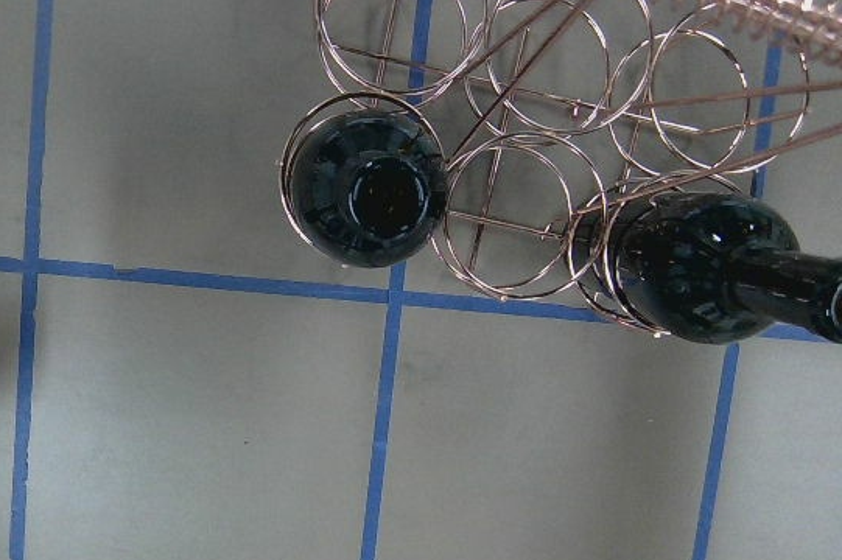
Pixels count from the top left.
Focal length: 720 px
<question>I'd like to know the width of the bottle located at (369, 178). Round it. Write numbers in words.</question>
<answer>seven centimetres</answer>
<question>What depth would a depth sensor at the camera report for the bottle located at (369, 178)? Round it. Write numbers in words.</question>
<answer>twenty-two centimetres</answer>
